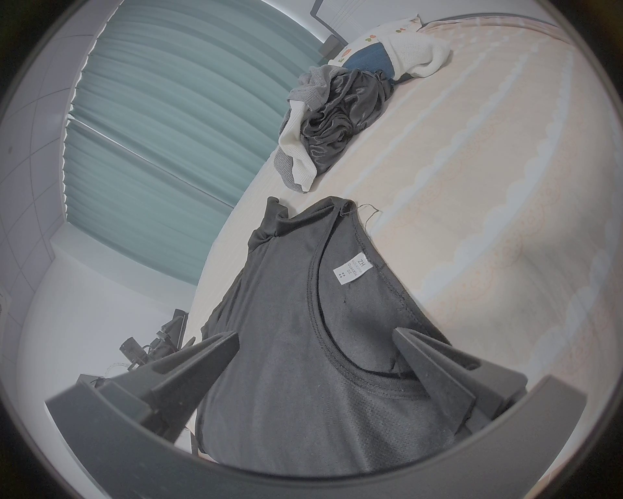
Which is the closer of the two, the spot at pixel (x=263, y=356) or the spot at pixel (x=311, y=125)?
=> The spot at pixel (x=263, y=356).
Which is the closer of the two, the spot at pixel (x=272, y=356) or the spot at pixel (x=252, y=335)?
=> The spot at pixel (x=272, y=356).
Which is the closer of the two, the spot at pixel (x=202, y=187) or the spot at pixel (x=442, y=118)?
=> The spot at pixel (x=442, y=118).
Is the gap between the camera and the spot at pixel (x=236, y=366) smaller than 15 centimeters? Reply YES or NO.
=> NO
